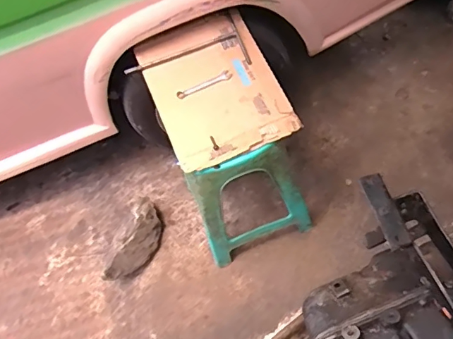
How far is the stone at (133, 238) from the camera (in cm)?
140.5
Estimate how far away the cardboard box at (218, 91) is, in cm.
107.0
